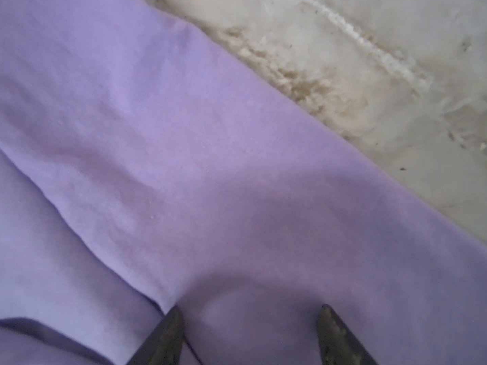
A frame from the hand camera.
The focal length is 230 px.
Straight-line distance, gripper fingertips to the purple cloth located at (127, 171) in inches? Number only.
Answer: 3.1
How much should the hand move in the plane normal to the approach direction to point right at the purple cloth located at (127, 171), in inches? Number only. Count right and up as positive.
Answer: -2.1, 1.9
